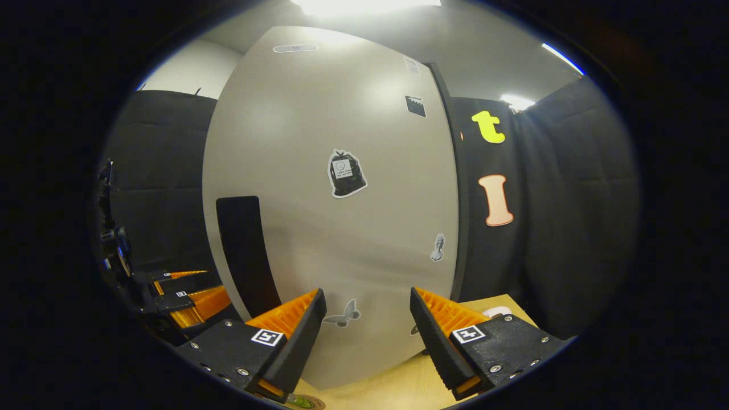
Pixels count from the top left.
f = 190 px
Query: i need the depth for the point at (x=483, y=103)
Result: 87.1 cm
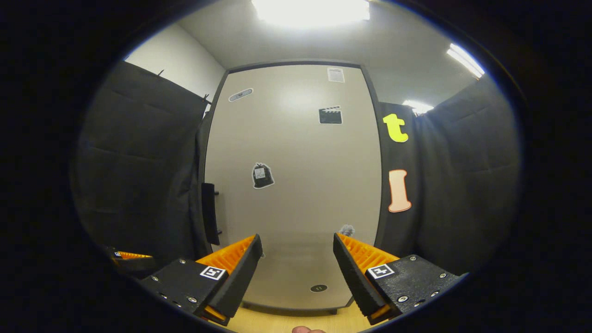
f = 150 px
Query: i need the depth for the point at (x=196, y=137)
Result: 100.2 cm
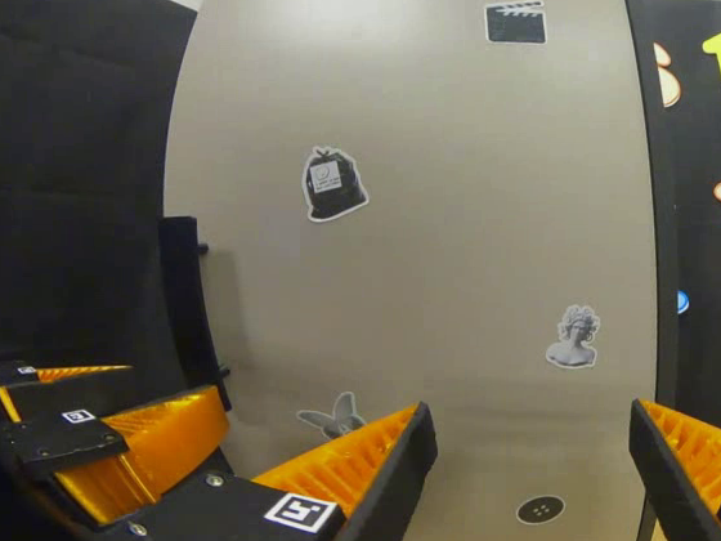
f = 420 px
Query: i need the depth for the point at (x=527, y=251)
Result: 26.4 cm
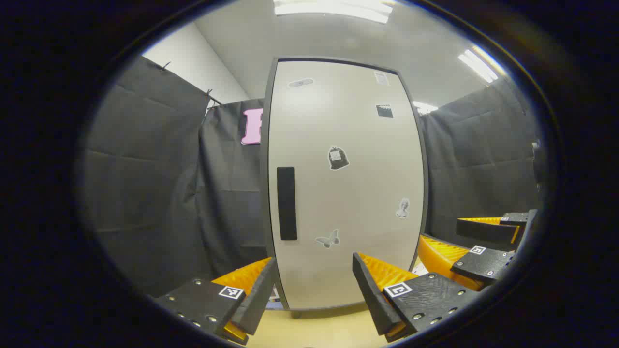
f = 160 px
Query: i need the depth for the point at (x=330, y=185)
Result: 29.2 cm
